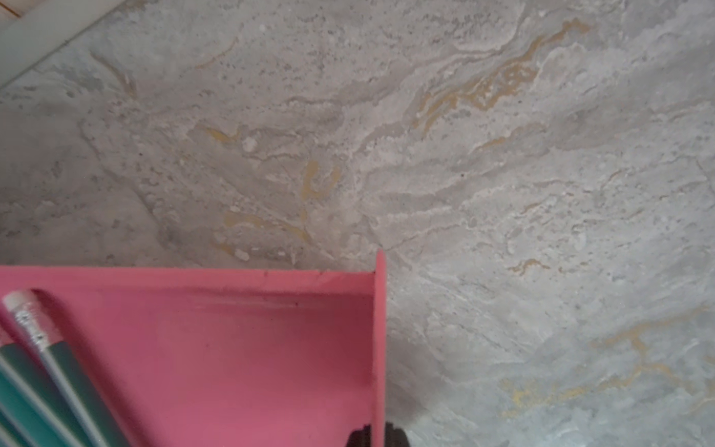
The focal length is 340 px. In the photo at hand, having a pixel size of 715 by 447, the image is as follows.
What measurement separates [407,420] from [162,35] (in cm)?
17.7

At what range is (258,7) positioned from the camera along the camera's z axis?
5.85 inches

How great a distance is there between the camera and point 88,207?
15.0 centimetres

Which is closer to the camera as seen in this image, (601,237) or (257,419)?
(257,419)

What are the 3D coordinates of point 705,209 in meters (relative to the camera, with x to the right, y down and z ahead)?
(0.145, -0.005, 0.134)

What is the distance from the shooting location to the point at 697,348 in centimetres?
13.0

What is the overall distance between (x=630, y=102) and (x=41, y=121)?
243 millimetres

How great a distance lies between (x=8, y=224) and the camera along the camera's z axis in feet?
0.50

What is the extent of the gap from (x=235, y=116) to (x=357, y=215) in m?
0.06

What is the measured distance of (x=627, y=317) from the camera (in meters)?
0.13

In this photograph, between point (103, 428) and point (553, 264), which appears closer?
point (103, 428)

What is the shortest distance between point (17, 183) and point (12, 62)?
4.9 centimetres

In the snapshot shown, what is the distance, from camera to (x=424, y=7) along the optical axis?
14.4 cm

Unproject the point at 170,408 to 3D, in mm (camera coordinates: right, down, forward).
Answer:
(-64, 60, 119)

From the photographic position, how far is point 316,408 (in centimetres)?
11.2

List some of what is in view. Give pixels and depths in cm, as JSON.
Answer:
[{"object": "teal pencils", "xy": [67, 428], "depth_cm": 11.2}, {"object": "pink drawer tray", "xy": [254, 401], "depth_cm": 11.4}]

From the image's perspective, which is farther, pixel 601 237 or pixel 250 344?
pixel 601 237

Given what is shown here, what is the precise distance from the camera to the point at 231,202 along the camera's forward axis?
14.5 cm
